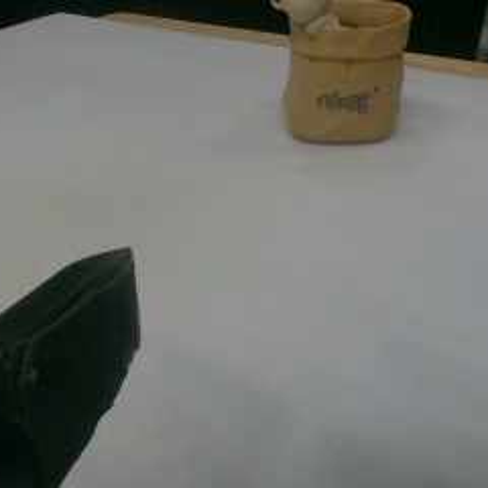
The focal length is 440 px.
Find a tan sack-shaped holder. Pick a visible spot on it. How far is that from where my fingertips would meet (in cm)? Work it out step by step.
Where the fingertips would meet: pixel (335, 269), depth ≈ 11.2 cm
Tan sack-shaped holder: pixel (344, 86), depth ≈ 27.7 cm
Forward = object depth − fingertip depth = 27.7 − 11.2 = 16.5 cm
Right of the fingertips ≈ 1.9 cm
Down from the fingertips ≈ -10.5 cm
Total distance = √(forward² + right² + down²) = √(16.5² + 1.9² + (-10.5)²) = 19.6 cm
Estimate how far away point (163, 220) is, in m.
0.250
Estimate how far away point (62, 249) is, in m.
0.235
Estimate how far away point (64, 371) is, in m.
0.063
